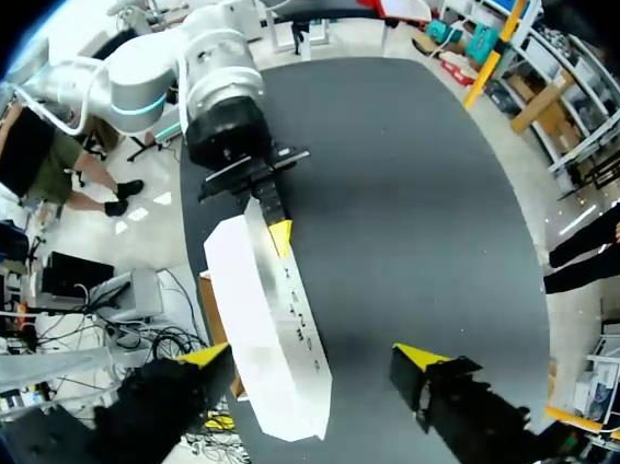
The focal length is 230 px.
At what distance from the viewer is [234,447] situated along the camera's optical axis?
0.810 meters

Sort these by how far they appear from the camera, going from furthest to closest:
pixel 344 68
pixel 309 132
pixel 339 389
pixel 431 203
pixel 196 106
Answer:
1. pixel 344 68
2. pixel 309 132
3. pixel 431 203
4. pixel 339 389
5. pixel 196 106

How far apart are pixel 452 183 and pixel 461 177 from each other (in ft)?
0.106

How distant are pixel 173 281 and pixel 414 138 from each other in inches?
46.76

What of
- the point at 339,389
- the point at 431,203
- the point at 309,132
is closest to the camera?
the point at 339,389

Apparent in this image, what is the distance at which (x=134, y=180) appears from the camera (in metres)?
1.394

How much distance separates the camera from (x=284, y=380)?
139mm

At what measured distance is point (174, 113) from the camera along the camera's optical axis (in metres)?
1.176

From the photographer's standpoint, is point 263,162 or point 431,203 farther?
point 431,203

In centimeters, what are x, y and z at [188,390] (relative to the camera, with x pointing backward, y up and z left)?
(-5.5, -5.2, 4.1)

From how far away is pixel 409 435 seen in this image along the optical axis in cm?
25.0

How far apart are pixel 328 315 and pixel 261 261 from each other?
0.604ft

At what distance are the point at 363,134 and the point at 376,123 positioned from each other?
0.155 ft

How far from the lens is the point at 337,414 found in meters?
0.274

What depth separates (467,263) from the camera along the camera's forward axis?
0.335 metres

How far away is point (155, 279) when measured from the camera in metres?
0.989

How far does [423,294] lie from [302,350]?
0.228 meters

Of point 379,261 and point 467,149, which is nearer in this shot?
point 379,261

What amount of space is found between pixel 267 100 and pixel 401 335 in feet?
1.787

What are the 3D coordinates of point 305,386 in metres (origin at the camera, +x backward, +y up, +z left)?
(-0.159, -0.128, 0.004)

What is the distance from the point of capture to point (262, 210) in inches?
9.40

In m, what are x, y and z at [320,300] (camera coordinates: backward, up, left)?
(-0.331, -0.102, -0.016)

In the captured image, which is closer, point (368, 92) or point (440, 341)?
point (440, 341)
